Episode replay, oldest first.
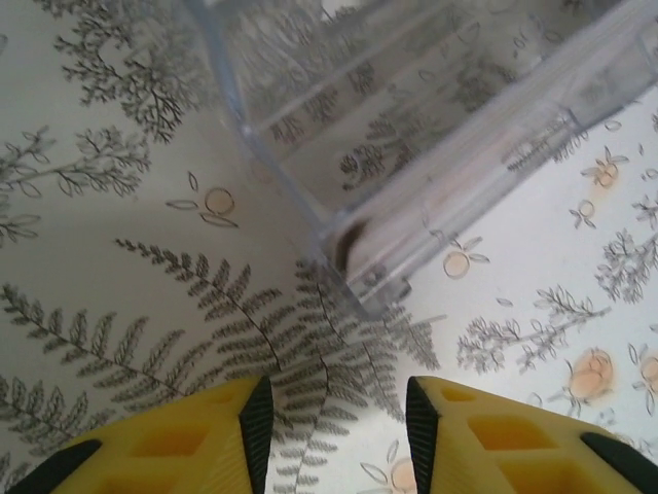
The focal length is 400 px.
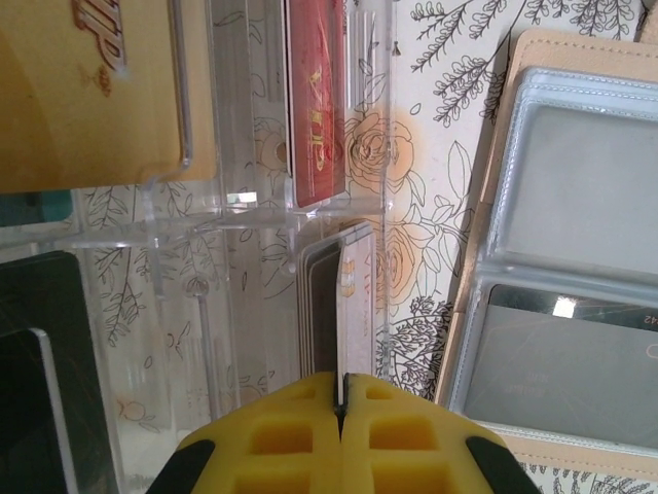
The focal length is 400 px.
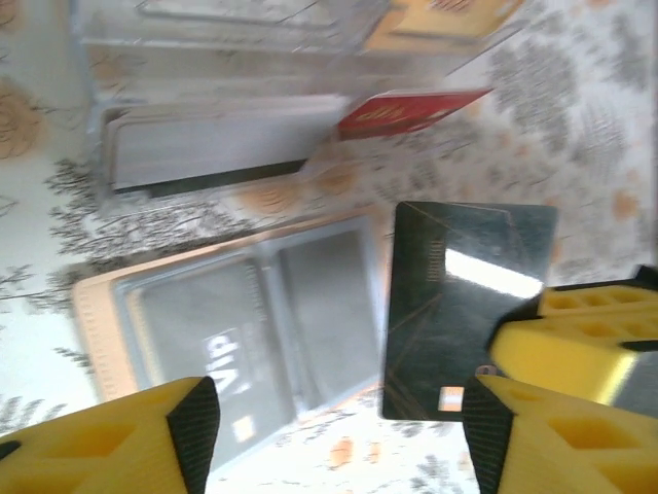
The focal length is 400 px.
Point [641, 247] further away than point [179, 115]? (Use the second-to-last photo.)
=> Yes.
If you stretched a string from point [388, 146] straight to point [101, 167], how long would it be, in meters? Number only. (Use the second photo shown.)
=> 0.095
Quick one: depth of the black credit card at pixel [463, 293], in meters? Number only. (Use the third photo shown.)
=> 0.136
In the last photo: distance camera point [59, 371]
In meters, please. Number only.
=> 0.149
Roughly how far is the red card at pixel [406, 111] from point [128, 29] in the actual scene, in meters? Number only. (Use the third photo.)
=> 0.129
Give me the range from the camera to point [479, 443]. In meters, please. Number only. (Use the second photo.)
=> 0.062
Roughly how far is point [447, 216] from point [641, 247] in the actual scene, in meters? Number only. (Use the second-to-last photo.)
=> 0.068
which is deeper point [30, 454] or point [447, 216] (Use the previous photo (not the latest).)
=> point [447, 216]
